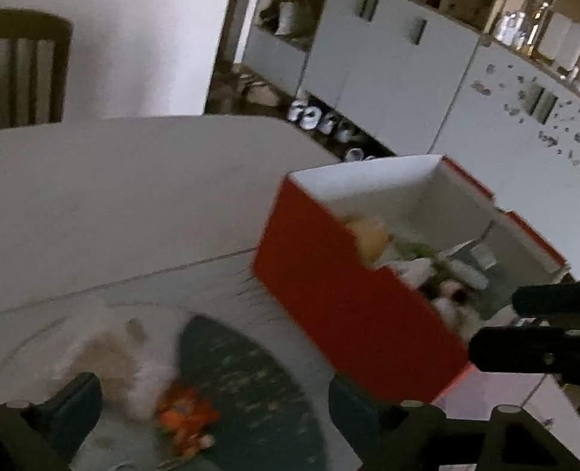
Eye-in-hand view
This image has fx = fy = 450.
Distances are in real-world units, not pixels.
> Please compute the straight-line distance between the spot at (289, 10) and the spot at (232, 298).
2838mm
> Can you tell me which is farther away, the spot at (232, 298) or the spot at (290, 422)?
the spot at (232, 298)
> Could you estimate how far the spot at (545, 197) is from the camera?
1741mm
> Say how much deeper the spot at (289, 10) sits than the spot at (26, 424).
2663mm
